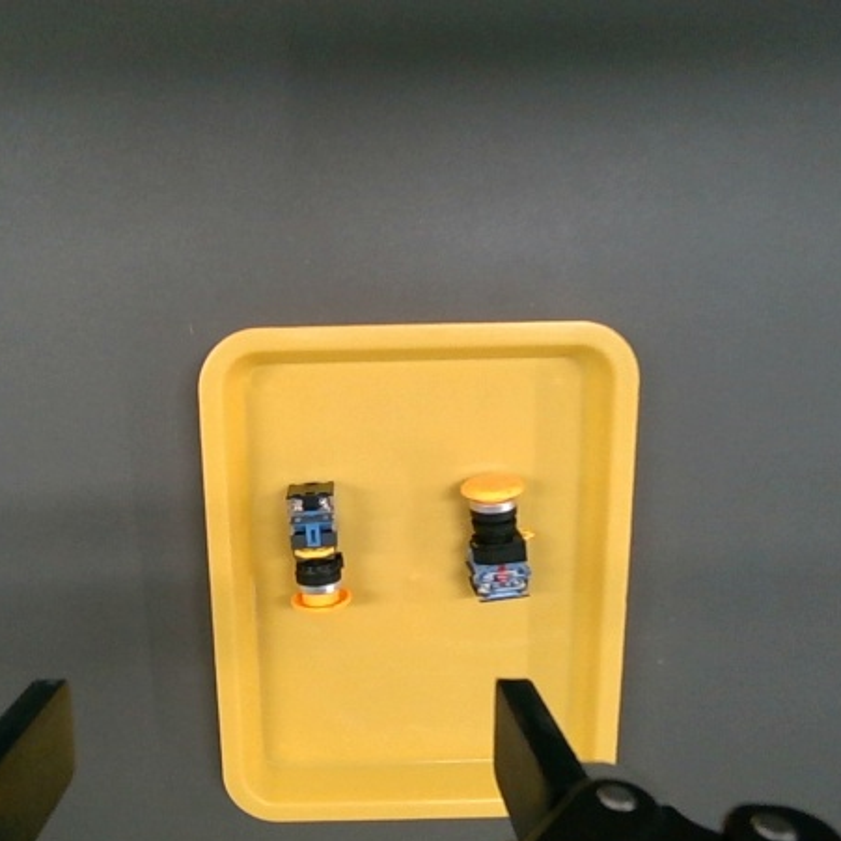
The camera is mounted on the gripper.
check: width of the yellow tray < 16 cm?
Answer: No
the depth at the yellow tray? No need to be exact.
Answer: Roughly 51 cm
